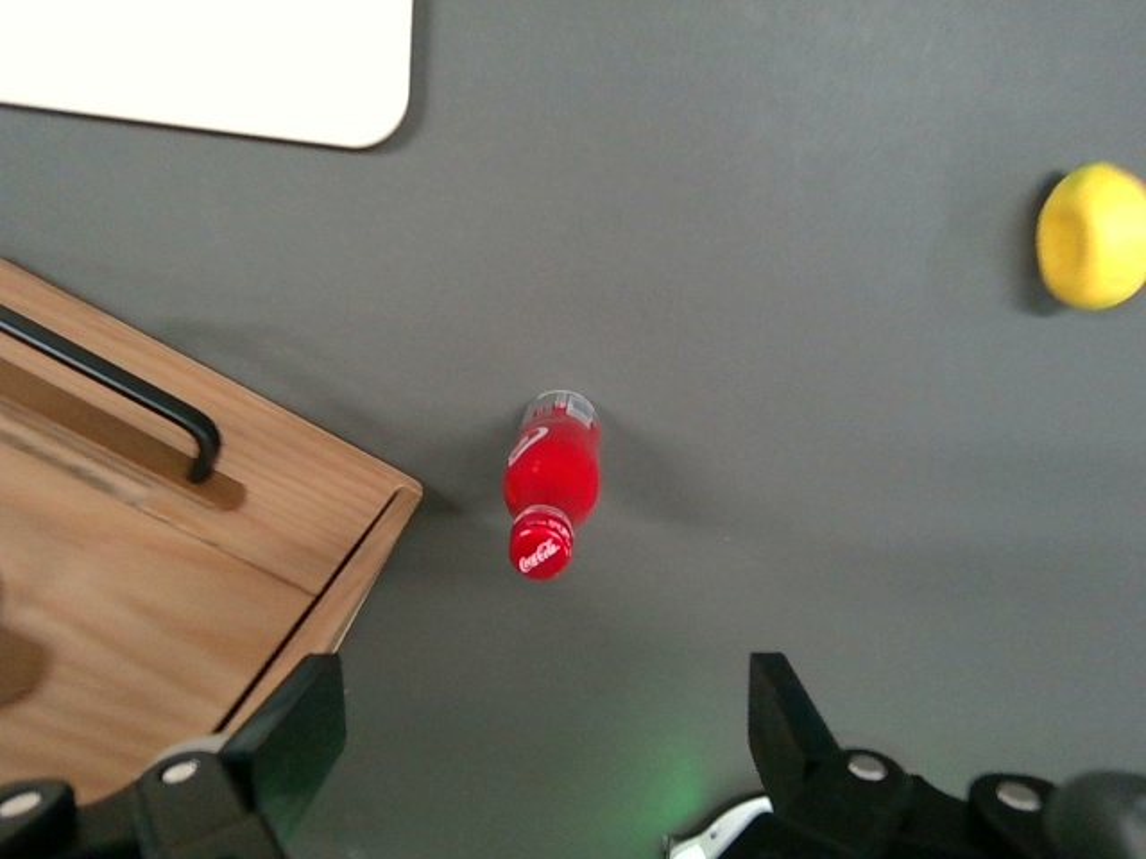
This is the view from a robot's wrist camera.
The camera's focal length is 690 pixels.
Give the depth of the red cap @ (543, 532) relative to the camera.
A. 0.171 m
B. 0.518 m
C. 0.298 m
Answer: C
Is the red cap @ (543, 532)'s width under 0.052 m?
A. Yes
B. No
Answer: A
